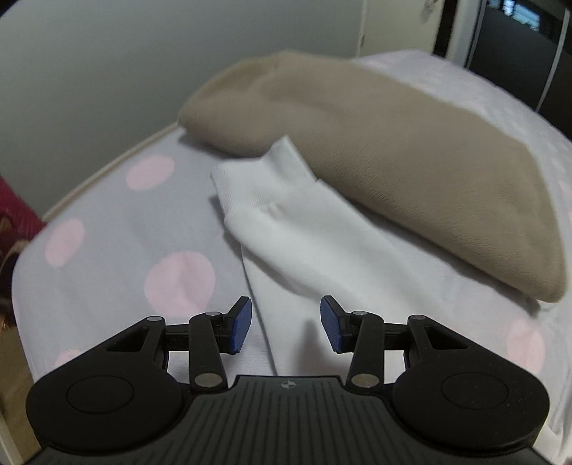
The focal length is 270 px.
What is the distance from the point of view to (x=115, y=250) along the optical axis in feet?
0.84

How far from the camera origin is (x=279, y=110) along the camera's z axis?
0.29 m

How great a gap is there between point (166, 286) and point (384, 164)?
0.785 feet

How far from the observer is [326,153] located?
24.8cm

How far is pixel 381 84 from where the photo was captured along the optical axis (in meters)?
0.31

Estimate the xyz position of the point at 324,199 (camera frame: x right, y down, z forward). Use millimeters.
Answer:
(32, -33, 238)

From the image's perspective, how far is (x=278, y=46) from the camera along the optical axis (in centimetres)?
136.1

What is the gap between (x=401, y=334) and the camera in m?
0.09

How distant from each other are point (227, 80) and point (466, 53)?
2136mm

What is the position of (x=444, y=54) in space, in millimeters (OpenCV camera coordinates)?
(1201, -1397, 1430)

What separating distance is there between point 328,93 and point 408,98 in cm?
10.9

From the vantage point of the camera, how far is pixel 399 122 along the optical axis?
257 millimetres

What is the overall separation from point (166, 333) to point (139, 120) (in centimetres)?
131.1

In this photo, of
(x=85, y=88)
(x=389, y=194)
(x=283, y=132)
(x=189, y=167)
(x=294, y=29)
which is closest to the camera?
(x=389, y=194)

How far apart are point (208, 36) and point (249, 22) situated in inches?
10.59

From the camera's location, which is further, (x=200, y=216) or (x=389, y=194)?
(x=200, y=216)

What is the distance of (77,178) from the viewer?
93.0 centimetres

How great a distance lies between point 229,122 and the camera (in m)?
0.29

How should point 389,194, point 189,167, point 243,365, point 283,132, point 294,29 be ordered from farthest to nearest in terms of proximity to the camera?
point 294,29 > point 189,167 > point 283,132 > point 389,194 > point 243,365

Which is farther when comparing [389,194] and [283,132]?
[283,132]

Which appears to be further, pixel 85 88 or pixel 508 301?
pixel 85 88

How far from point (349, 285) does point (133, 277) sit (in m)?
0.21

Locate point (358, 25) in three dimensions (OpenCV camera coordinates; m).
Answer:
(0.584, -1.781, 1.669)
